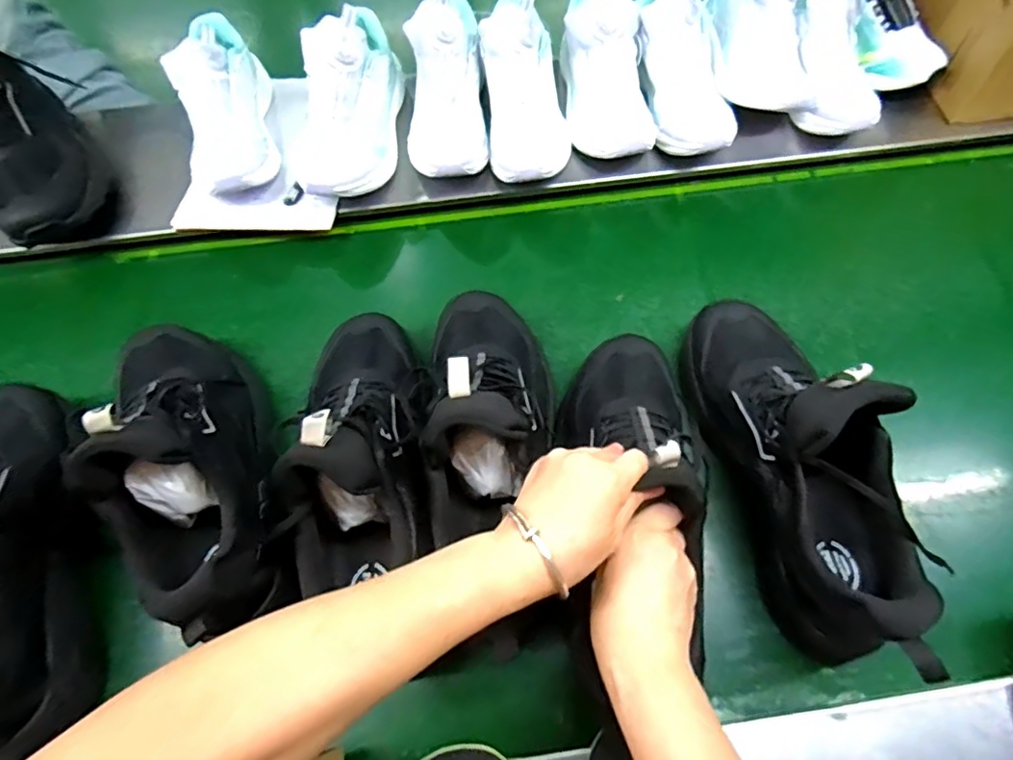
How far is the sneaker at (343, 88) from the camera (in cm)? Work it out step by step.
Edge pixels: (354, 5), (347, 197)
Real size across the view ~ 22.5 cm
Size in the image = sqrt((354 - 347)**2 + (197 - 5)**2) = 192 px
Focal length ~ 550 px
Depth = focal length * real size / size in the image = 550 * 22.5 / 192 = 64.5 cm
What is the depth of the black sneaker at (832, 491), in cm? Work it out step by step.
Edge pixels: (735, 300), (871, 654)
Real size across the view ~ 32.1 cm
Size in the image = sqrt((871 - 735)**2 + (654 - 300)**2) = 379 px
Depth = focal length * real size / size in the image = 550 * 32.1 / 379 = 46.6 cm
